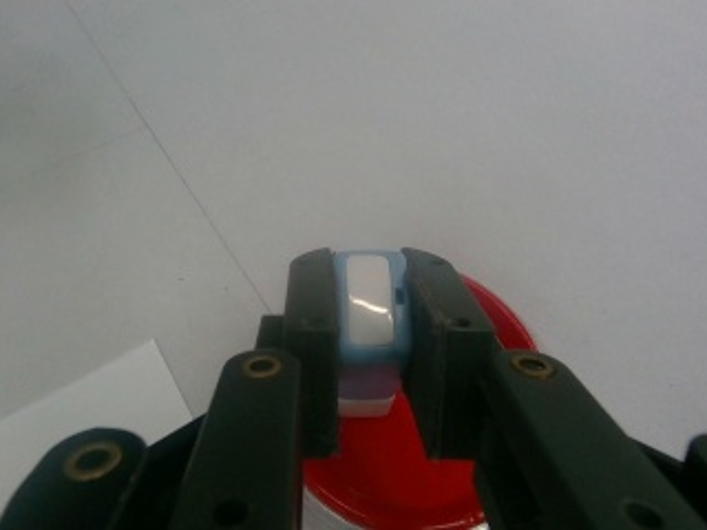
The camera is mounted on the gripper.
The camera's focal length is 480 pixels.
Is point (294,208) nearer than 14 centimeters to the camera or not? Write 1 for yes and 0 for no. 0
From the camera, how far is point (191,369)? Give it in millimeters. Close to 146 millimeters.
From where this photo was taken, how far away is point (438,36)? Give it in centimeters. Depth: 24.2 centimeters.
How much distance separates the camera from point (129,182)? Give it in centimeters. Around 18.6 centimeters.
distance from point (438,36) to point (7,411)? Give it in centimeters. Best guess: 23.9 centimeters.
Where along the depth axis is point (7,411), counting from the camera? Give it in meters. Maybe 0.137 meters.
